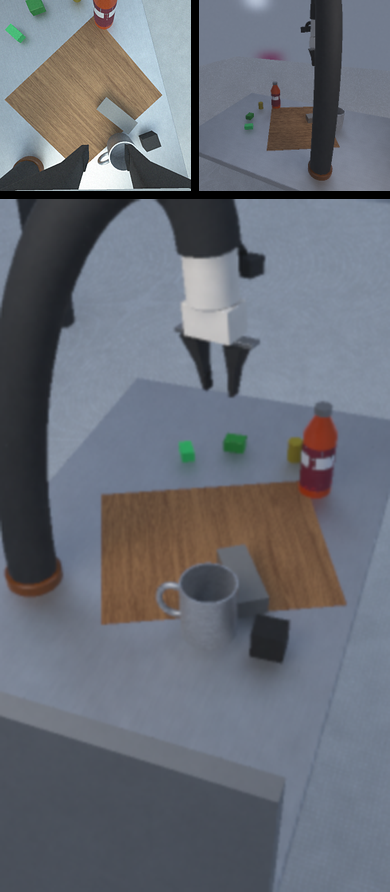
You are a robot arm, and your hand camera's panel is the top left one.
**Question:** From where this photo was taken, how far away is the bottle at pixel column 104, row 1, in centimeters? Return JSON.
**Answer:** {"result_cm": 33.7}

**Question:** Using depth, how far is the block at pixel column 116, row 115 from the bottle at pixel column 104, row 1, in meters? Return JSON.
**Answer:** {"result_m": 0.283}

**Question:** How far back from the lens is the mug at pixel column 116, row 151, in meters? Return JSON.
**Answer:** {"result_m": 0.455}

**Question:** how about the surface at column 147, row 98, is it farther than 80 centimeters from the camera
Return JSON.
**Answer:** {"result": false}

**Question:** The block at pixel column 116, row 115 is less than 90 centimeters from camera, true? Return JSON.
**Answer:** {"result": true}

